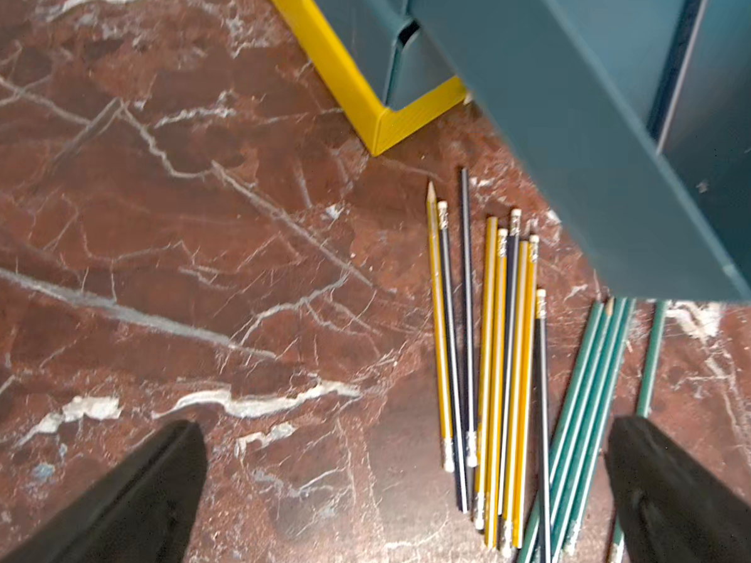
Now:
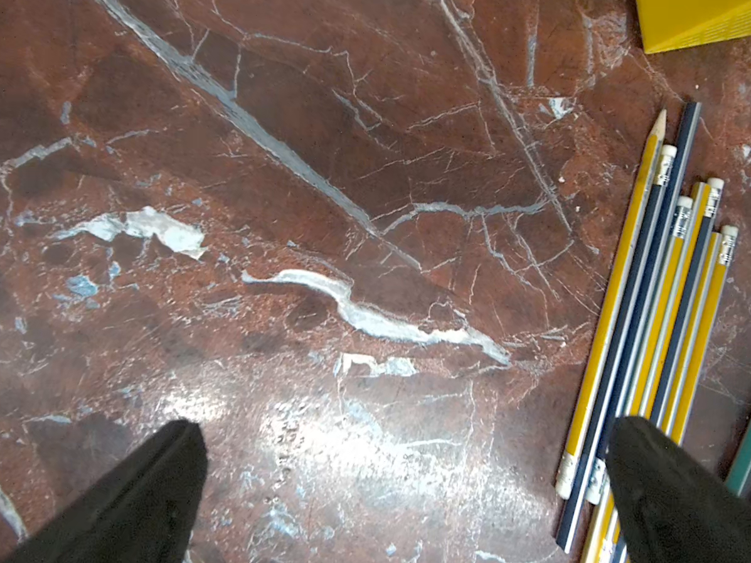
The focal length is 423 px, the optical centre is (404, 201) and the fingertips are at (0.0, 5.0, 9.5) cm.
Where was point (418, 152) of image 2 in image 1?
[248, 281]
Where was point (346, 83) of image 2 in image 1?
[186, 260]
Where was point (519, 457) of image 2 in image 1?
[392, 458]
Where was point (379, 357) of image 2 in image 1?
[265, 430]
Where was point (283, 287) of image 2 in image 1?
[182, 411]
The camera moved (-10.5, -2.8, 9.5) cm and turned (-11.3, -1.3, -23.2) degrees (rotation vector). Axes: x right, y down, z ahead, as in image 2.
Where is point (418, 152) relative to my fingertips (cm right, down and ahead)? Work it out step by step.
Match in image 1: (248, 281)
Lens distortion: small
Without the rotation = (248, 281) rotated by (11.3, 1.3, 23.2) degrees = (257, 134)
Parallax in x = 257 - 418 = -161 px
Pixels from centre = 257 - 404 = -147 px
Depth = (focal length * move right - pixels from centre * move ahead) / parallax = (423 * (-10.5) - (-147) * 9.5) / (-161) = (-4441.5 - (-1396.5)) / (-161) = -3045 / (-161) = 18.9 cm
Right of the camera = (x - centre x) * depth / focal length = (418 - 404) * 18.9 / 423 = 0.6 cm
Down from the camera = (y - centre y) * depth / focal length = (152 - 201) * 18.9 / 423 = -2.2 cm
Offset = (right, down, depth) - fingertips = (0.6, -2.2, 18.9) - (0.0, 5.0, 9.5) = (0.6, -7.2, 9.4) cm
Between the fingers? no
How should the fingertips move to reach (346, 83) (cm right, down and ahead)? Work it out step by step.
Match in image 1: (186, 260)
Lens distortion: small
Without the rotation = (186, 260) rotated by (11.3, 1.3, 23.2) degrees = (206, 89)
Parallax in x = 206 - 346 = -140 px
Pixels from centre = 206 - 404 = -198 px
Depth = (focal length * move right - pixels from centre * move ahead) / parallax = (423 * (-10.5) - (-198) * 9.5) / (-140) = (-4441.5 - (-1881)) / (-140) = -2560.5 / (-140) = 18.3 cm
Right of the camera ≈ -2.5 cm
Down from the camera ≈ -4.8 cm
Offset = (right, down, depth) - fingertips = (-2.5, -4.8, 18.3) - (0.0, 5.0, 9.5) = (-2.5, -9.8, 8.8) cm
Between the fingers? no
